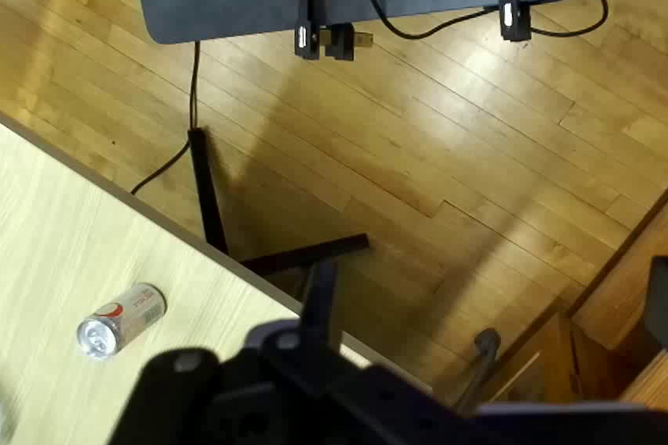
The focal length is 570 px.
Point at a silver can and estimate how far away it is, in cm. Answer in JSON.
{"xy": [119, 321], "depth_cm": 68.0}
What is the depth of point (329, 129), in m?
1.307
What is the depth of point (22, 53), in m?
1.355
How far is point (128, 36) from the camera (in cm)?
129.5
